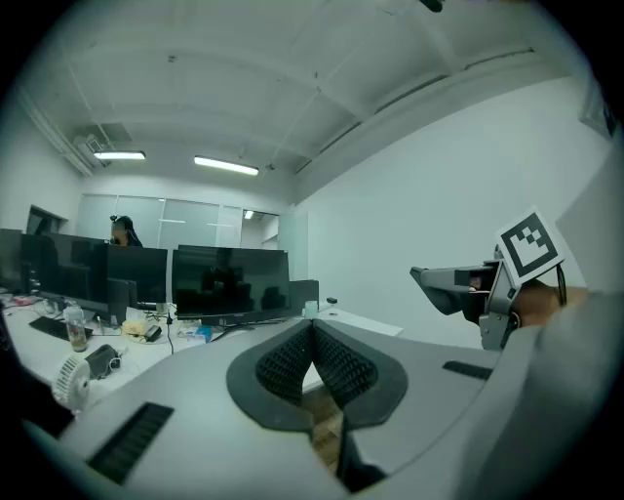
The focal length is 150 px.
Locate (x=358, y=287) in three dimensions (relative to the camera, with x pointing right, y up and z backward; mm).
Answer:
(667, -556, -2036)

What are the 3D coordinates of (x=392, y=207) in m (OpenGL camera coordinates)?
(1.015, 0.527, -1.691)

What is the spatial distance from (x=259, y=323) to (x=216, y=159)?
10.252 feet

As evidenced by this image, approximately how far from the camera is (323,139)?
3188 mm

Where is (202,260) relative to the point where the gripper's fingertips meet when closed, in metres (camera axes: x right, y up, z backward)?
(-0.618, -0.008, -0.597)

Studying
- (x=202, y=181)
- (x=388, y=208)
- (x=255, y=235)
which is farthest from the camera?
(x=255, y=235)

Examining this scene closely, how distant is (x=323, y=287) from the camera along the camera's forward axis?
262.3cm

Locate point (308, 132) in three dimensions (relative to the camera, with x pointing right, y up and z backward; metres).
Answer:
(-0.083, 2.772, -2.955)

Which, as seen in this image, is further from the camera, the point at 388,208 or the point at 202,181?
the point at 202,181

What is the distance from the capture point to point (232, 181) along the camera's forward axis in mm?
3435

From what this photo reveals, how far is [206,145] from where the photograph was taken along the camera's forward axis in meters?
2.817

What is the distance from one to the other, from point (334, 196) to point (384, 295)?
1.846 meters

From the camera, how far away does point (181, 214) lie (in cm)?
271.4

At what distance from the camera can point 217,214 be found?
10.462 feet

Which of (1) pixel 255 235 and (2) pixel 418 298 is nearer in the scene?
(2) pixel 418 298

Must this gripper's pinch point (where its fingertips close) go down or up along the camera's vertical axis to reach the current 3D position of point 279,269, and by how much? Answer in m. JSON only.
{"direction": "down", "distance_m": 0.077}

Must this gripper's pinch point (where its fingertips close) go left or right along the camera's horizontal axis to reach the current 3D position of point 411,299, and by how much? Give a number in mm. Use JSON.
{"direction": "right", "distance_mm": 1111}

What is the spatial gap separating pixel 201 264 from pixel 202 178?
365.1cm

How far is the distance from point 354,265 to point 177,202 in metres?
4.033

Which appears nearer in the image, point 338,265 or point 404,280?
point 404,280

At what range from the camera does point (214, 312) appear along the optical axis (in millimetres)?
694

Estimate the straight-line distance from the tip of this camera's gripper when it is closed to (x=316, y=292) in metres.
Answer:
1.114

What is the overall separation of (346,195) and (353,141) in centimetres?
151.0

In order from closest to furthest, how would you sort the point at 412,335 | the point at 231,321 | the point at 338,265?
the point at 231,321 → the point at 412,335 → the point at 338,265

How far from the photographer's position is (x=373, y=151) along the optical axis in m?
2.283

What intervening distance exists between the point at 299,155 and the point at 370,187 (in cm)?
288.4

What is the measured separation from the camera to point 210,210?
10.140 ft
